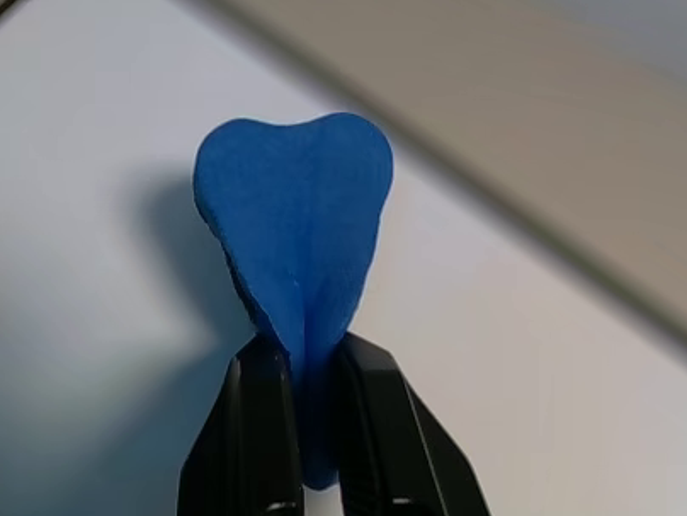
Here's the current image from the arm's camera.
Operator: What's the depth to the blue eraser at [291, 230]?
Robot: Approximately 5.1 inches
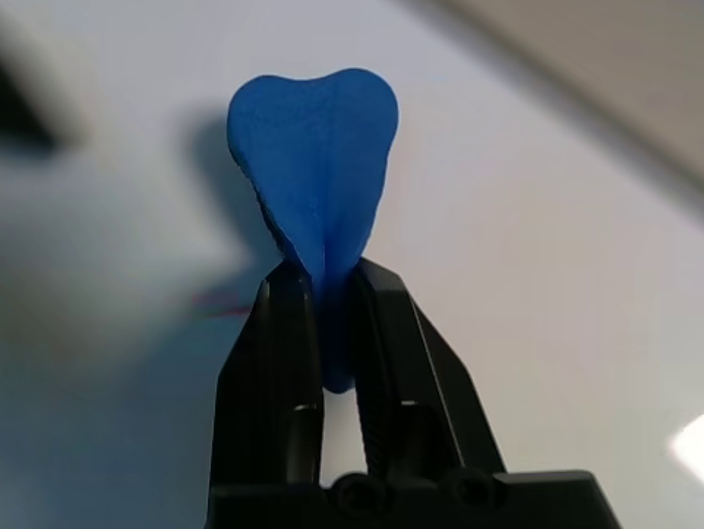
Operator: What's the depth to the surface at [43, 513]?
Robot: Approximately 5.8 inches
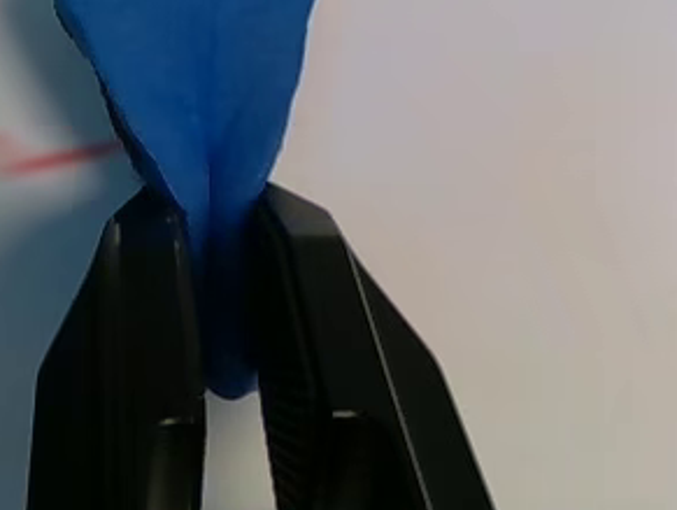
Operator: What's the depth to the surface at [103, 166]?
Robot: Approximately 6.4 inches
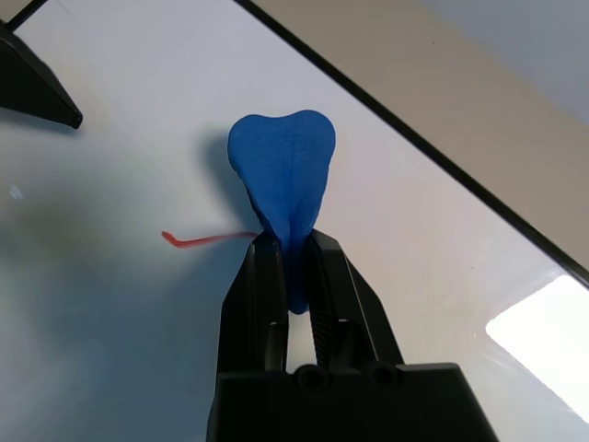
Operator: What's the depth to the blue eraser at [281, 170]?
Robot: Approximately 5.3 inches
